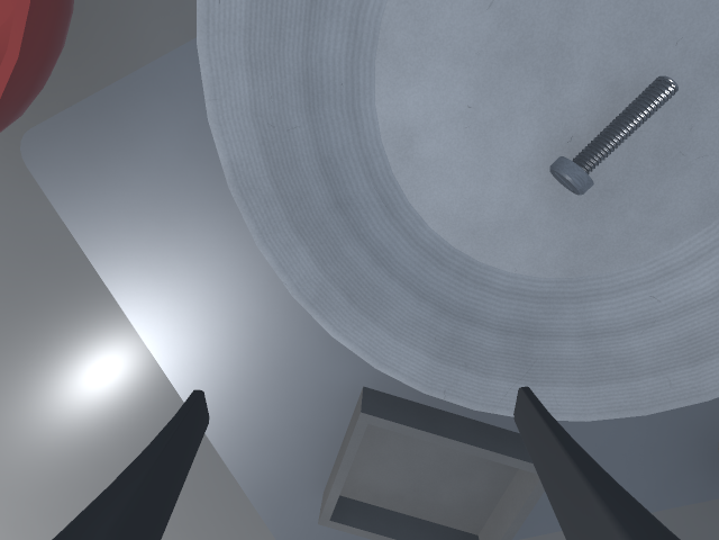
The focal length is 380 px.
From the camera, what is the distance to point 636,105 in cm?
12.6

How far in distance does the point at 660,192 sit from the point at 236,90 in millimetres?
156

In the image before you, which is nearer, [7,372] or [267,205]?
[267,205]

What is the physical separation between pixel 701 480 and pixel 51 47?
12.60 inches

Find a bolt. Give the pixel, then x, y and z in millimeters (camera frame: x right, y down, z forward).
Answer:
(612, 136), at (85, -45, 128)

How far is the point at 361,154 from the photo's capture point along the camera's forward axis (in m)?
0.144

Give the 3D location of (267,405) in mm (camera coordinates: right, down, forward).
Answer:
(-47, 69, 195)

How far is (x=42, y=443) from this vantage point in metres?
0.216

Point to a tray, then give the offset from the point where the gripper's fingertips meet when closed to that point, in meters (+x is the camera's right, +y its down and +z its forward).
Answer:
(427, 475), offset (0.035, 0.069, 0.090)

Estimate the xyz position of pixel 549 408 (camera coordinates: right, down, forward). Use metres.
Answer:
(0.077, 0.056, 0.156)

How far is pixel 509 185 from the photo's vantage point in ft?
0.480

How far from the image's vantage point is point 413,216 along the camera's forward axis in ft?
0.500

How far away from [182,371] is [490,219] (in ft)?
0.532

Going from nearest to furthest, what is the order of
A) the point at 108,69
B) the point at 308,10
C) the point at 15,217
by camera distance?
the point at 308,10 < the point at 108,69 < the point at 15,217

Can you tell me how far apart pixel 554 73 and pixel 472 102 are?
0.028 metres

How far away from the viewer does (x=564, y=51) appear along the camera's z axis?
5.12 inches

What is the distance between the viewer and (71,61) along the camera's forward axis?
14.6 centimetres

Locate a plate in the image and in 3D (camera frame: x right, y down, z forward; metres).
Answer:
[464,197], at (0.041, -0.028, 0.149)

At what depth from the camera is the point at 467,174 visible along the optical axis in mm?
146

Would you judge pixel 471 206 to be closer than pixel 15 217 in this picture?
Yes
